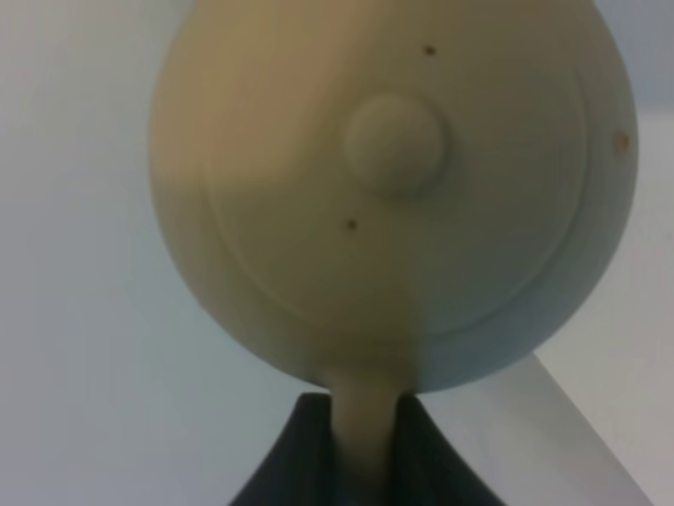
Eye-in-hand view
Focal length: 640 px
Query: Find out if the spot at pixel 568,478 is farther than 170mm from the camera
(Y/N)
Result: Y
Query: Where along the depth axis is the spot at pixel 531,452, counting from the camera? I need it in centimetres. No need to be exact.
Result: 38
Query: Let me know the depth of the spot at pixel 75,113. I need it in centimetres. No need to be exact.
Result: 29
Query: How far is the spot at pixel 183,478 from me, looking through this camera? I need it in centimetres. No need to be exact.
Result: 33
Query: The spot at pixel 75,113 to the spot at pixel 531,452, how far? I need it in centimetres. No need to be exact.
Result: 30
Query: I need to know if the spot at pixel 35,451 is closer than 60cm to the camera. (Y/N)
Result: Y
